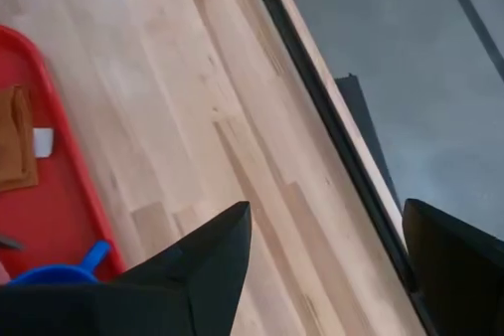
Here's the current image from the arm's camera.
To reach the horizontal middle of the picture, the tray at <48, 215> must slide right.
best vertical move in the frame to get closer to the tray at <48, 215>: down
